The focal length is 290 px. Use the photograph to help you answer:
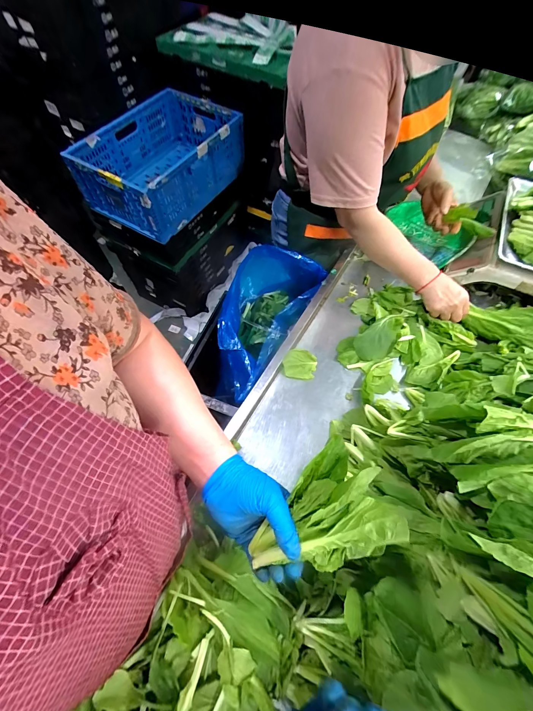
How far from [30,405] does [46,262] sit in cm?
10.5

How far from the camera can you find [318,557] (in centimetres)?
31.0

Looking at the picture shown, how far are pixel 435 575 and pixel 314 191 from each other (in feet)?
2.23

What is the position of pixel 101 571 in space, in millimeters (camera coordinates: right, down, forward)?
(-125, 164, 221)

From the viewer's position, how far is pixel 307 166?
60.3 centimetres

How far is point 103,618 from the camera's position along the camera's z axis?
253 millimetres

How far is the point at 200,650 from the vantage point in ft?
1.19

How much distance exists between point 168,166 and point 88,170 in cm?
51.3

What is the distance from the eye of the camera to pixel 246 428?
0.56 metres

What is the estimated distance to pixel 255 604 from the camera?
0.38 metres

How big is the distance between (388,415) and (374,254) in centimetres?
35.5

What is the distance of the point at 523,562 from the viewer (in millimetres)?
261

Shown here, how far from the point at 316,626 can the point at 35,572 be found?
367mm

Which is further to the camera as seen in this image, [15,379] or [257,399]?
[257,399]

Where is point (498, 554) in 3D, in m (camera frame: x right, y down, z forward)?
(0.217, 0.186, 0.272)

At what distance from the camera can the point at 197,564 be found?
0.42 meters

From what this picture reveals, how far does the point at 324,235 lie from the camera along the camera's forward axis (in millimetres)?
717

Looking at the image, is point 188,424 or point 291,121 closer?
point 188,424

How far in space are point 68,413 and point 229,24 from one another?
1.50m

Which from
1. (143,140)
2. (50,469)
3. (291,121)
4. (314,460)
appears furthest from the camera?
(143,140)

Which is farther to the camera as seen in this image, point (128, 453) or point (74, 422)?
point (128, 453)

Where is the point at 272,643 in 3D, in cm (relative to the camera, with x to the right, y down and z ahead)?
(0.7, 36.0, 36.3)

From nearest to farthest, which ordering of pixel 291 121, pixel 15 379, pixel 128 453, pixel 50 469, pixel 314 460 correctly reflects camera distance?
pixel 15 379
pixel 50 469
pixel 128 453
pixel 314 460
pixel 291 121
